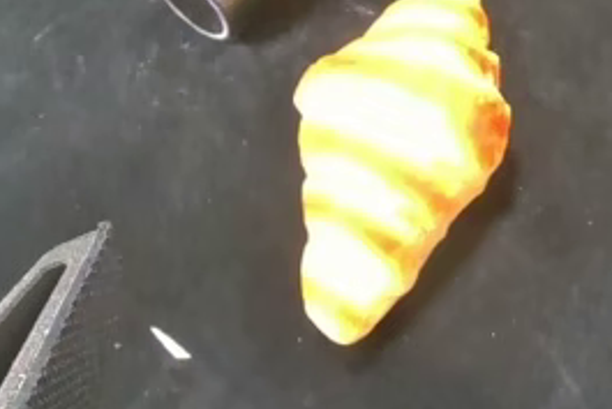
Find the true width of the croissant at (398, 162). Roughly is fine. About 8 cm.
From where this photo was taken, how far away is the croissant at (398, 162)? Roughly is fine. The depth is 27 cm.
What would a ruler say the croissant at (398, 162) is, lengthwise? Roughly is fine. I make the croissant at (398, 162) about 12 cm.
